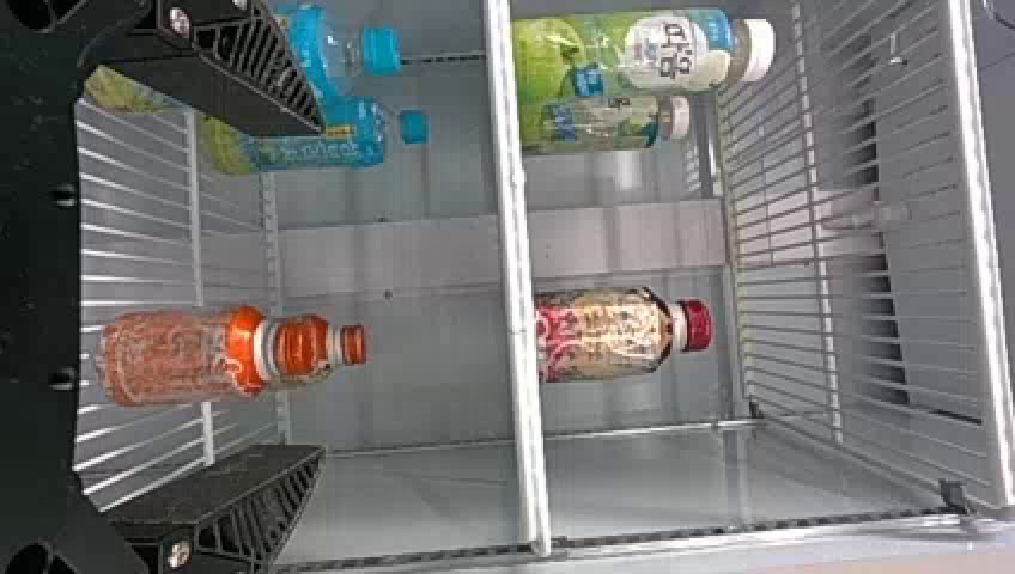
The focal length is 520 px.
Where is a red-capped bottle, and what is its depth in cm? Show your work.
Position in the image: (178, 355)
Edges: (228, 309), (233, 395)
Size in the image = √((233 - 228)² + (395 - 309)²) = 86 px
Actual size ≈ 5.8 cm
Depth = focal length × actual size / size in the image = 520 × 5.8 / 86 = 35.1 cm
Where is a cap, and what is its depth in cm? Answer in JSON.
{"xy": [381, 41], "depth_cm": 35.9}
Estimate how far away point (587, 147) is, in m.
0.500
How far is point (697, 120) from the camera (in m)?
0.673
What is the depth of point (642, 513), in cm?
38.6
